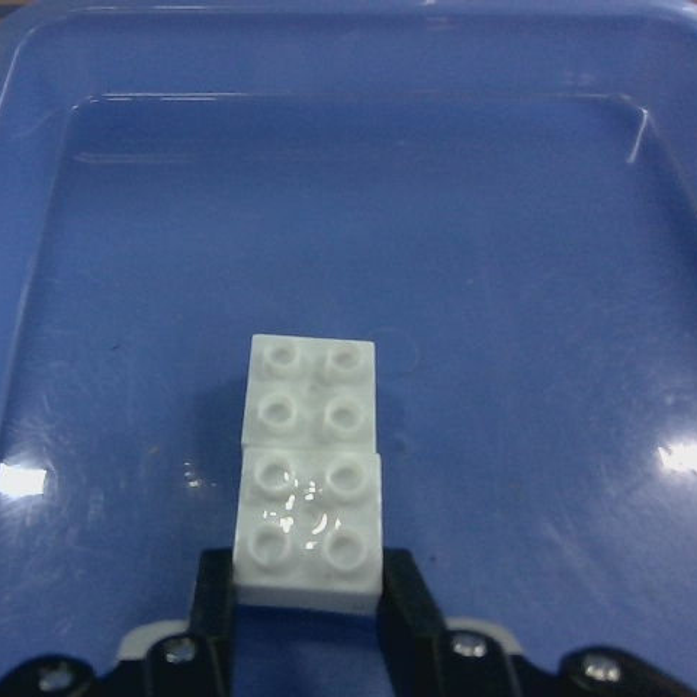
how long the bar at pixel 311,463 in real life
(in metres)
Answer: approximately 0.065 m
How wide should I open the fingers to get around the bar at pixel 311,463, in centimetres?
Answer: approximately 3.1 cm
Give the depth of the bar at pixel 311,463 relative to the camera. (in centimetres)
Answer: approximately 15.3 cm
